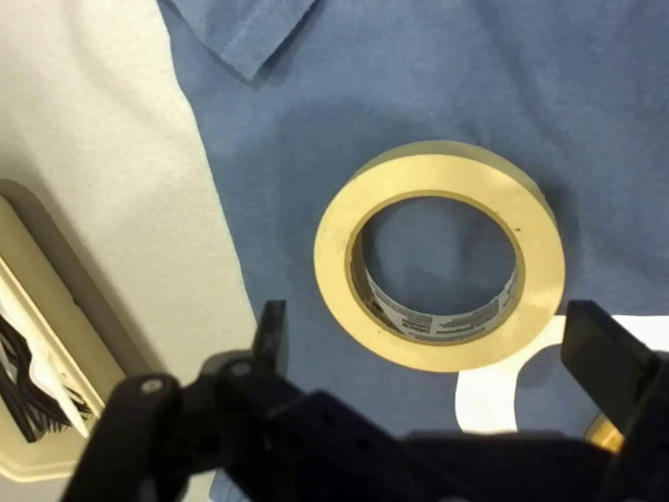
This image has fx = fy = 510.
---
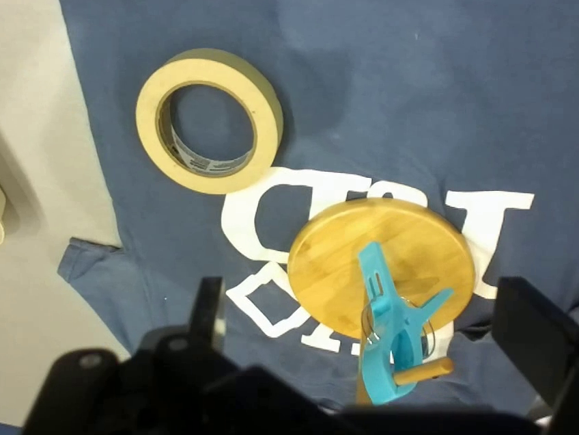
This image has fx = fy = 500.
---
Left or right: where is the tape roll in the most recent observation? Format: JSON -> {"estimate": "left"}
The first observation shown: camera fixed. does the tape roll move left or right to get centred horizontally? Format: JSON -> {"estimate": "left"}
